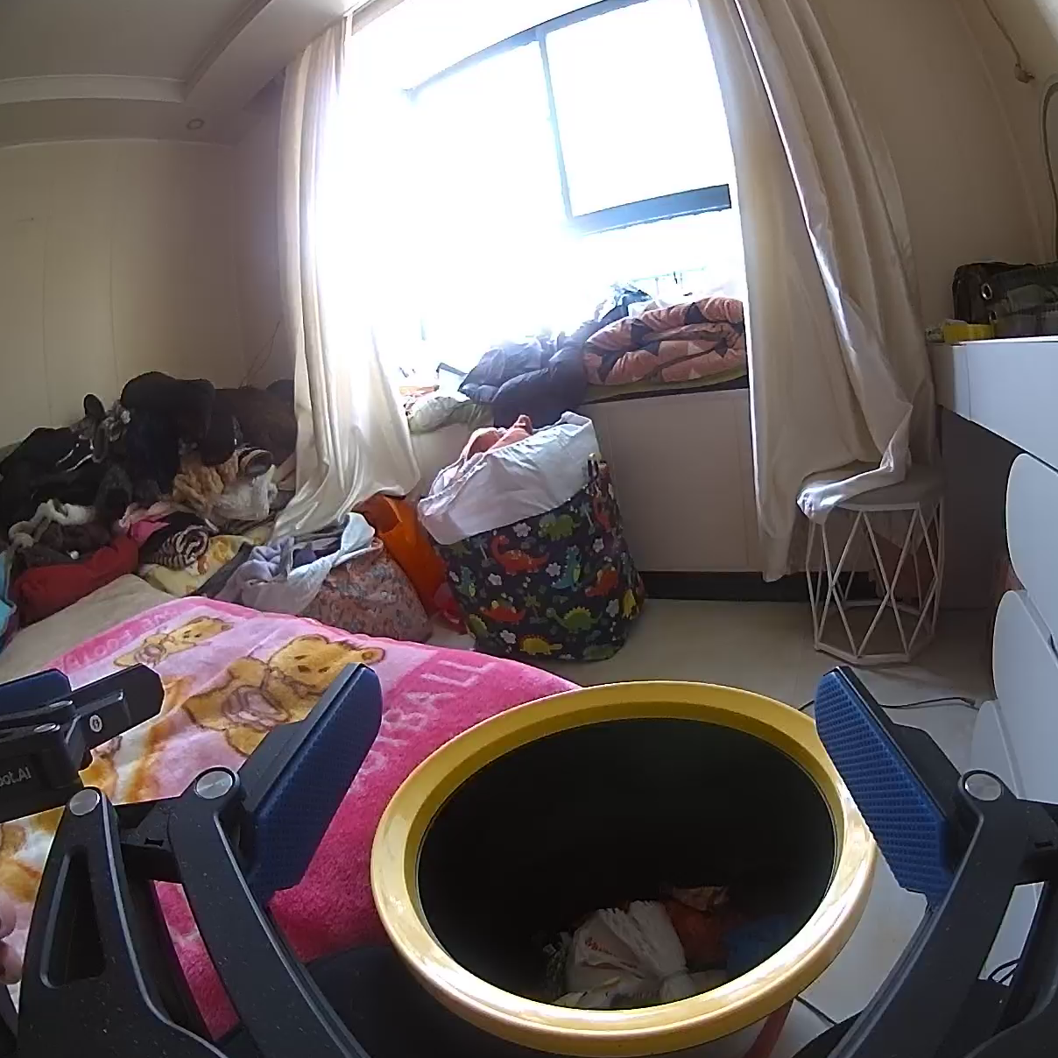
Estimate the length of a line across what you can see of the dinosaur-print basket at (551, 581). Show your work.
Actual size ≈ 49.3 cm
Edges: (463, 613), (627, 547)
Apparent size = sqrt((627 - 463)^2 + (613 - 547)^2) = 177 px
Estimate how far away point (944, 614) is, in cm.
123.9
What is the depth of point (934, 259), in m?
1.064
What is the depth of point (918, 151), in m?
0.971
